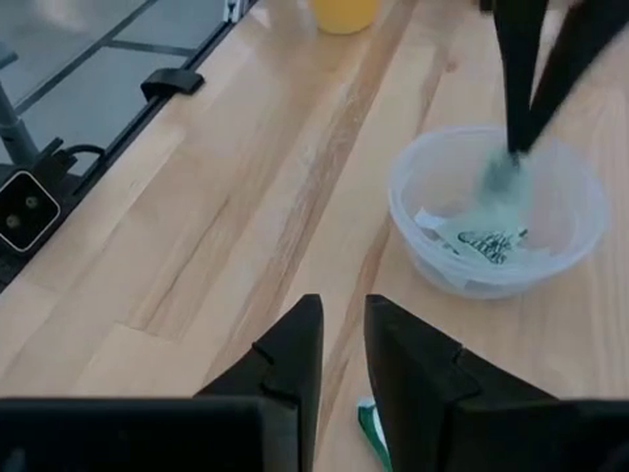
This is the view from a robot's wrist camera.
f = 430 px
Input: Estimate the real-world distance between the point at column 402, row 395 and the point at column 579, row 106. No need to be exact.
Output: About 14 inches
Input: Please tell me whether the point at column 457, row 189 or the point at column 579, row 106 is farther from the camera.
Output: The point at column 579, row 106
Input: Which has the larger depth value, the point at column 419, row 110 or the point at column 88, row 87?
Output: The point at column 88, row 87
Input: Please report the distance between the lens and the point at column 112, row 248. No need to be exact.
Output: About 11 inches
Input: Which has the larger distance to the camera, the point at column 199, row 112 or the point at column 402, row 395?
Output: The point at column 199, row 112
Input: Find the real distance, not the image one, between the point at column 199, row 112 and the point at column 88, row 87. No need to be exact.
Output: About 74 inches
